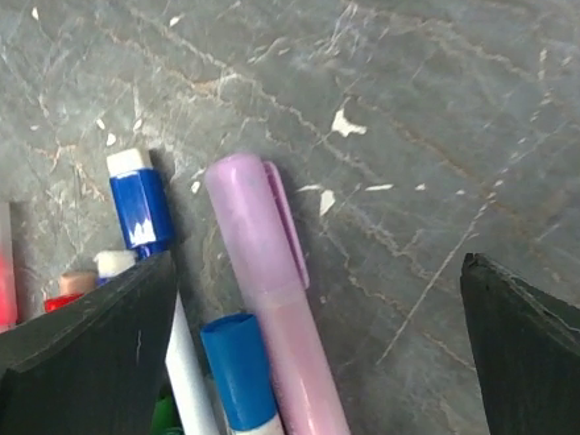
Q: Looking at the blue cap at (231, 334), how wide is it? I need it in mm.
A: 16
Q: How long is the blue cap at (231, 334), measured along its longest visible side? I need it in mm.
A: 32
